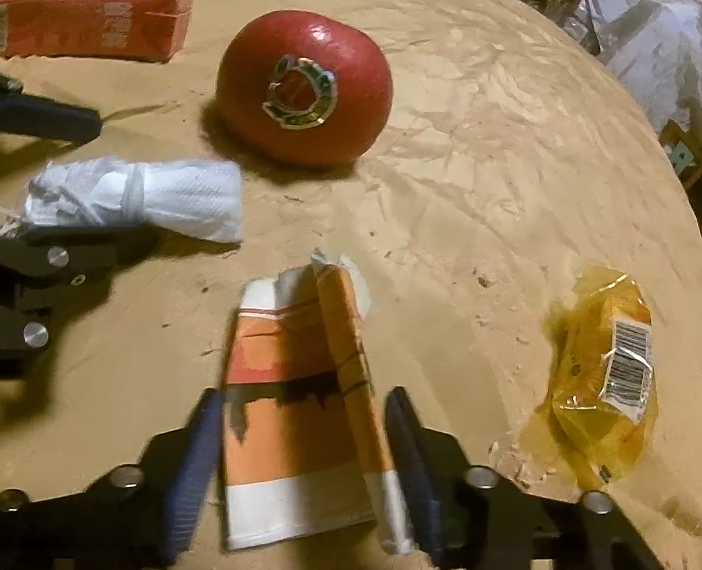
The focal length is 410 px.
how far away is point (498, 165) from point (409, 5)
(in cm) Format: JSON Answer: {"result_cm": 30.3}
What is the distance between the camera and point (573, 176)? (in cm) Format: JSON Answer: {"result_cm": 31.8}
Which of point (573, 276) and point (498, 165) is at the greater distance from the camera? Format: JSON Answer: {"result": "point (498, 165)"}
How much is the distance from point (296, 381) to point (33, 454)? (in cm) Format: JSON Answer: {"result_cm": 8.7}
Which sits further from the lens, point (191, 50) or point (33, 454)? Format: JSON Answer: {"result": "point (191, 50)"}
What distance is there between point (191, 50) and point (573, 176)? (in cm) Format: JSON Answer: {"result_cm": 31.8}
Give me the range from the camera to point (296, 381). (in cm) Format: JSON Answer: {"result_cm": 12.2}
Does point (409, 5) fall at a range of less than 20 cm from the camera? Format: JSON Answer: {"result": false}
